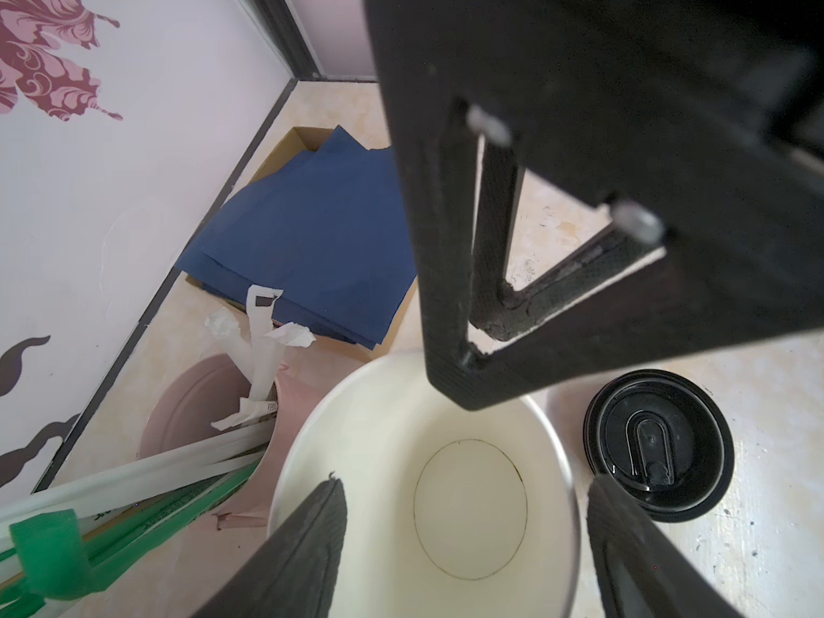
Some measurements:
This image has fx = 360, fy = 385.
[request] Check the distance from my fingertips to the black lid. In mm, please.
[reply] 223 mm
